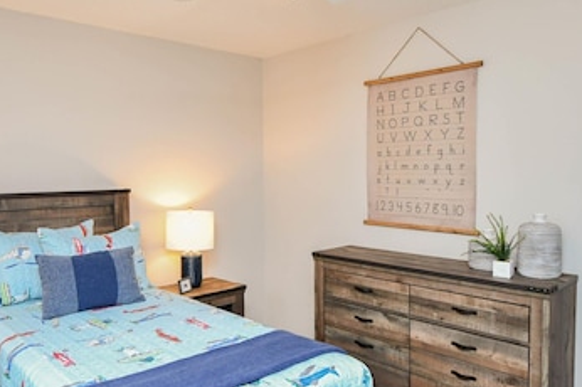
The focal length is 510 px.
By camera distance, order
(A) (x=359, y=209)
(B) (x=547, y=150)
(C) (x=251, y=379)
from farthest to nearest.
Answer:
1. (A) (x=359, y=209)
2. (B) (x=547, y=150)
3. (C) (x=251, y=379)

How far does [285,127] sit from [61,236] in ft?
6.90

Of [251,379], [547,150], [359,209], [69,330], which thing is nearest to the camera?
[251,379]

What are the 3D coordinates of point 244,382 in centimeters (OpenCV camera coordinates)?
(-17, 68, 184)

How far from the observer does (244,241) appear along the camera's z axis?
4.42 metres

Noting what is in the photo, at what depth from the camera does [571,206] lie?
2.83 metres

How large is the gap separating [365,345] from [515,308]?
3.20ft

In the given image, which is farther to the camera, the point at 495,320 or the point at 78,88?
the point at 78,88

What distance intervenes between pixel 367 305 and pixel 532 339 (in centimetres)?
96

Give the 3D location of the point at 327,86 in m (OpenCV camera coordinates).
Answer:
(0.27, -0.83, 4.01)

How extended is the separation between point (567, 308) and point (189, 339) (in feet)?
6.21

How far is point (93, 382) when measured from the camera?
1814 mm

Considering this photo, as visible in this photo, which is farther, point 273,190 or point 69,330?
point 273,190

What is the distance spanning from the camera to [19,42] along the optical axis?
308cm

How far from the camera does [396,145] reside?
357 cm

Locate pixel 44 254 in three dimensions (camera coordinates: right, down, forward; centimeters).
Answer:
(-139, 34, 277)

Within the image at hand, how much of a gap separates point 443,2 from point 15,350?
9.74ft

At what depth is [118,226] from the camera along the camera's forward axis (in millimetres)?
3472

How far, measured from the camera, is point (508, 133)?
3.06 m

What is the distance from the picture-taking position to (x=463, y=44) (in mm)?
3212

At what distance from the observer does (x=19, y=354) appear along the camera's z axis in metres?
2.10

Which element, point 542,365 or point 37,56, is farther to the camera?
point 37,56

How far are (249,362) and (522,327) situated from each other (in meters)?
1.40
